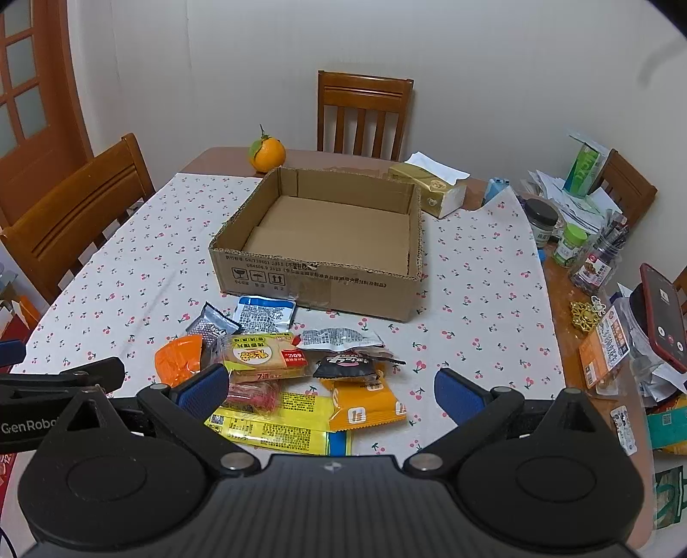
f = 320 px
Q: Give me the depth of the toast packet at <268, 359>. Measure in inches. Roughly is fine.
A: roughly 12 inches
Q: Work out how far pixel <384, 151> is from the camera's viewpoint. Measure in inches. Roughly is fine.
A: roughly 50 inches
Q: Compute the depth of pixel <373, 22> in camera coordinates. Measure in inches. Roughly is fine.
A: roughly 36 inches
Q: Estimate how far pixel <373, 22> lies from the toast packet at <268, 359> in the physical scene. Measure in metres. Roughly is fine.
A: roughly 1.30 metres
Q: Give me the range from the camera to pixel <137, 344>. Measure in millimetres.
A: roughly 351 millimetres
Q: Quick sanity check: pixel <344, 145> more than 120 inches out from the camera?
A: no
